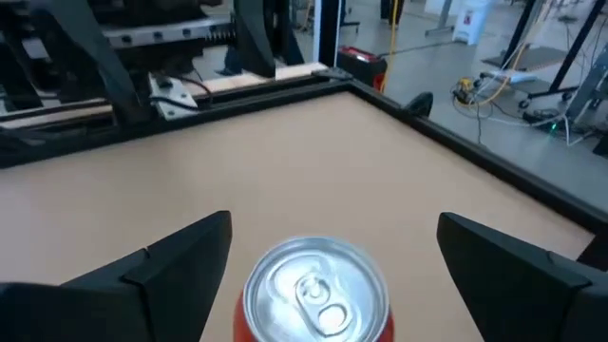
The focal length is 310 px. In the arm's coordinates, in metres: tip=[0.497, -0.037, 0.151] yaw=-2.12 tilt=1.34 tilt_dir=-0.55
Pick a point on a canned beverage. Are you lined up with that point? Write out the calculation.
Canned beverage: pixel (313, 298)
Going straight down, the gripper lands at: (336, 255)
Gap right in the image ≈ -0.009 m
Gap up in the image ≈ -0.016 m
Image right, in the arm's axes = (cos(yaw), sin(yaw)) = (cos(-2.12), sin(-2.12)) = (-0.522, -0.853)
Image up, in the arm's axes = (-sin(yaw), cos(yaw)) = (0.853, -0.522)
Move = gap right × image right + gap up × image up = -0.009 × (-0.522, -0.853) + (-0.016) × (0.853, -0.522) = (-0.009, 0.016) m
New position = tip + move = (0.497, -0.037) + (-0.009, 0.016) = (0.488, -0.021) m
Distance to move = √((-0.009)² + 0.016²) = 0.018 m
Lined up (within 0.02 m)? 0.018 < 0.02, so yes
